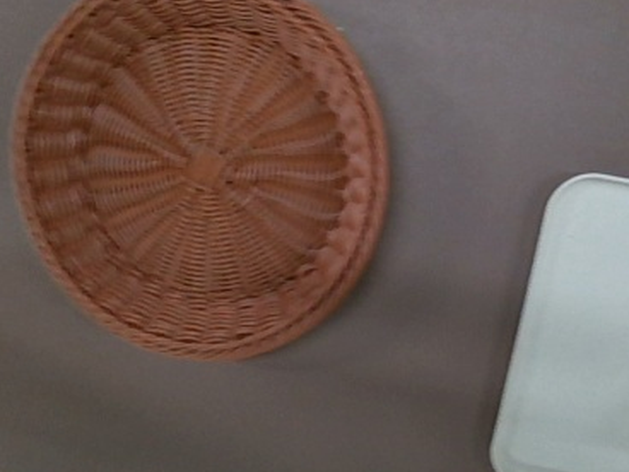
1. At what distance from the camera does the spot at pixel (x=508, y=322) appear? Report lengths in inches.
Maybe 20.8 inches.
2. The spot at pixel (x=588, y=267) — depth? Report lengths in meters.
It's roughly 0.508 meters from the lens.
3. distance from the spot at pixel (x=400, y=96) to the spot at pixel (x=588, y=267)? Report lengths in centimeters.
Estimated: 20.0 centimeters.
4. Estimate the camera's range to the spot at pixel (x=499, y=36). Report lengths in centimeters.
Roughly 50.1 centimeters from the viewpoint.
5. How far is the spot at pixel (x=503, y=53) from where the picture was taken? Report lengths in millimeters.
Roughly 502 millimeters from the viewpoint.
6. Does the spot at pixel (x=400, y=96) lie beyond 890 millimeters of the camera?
nope
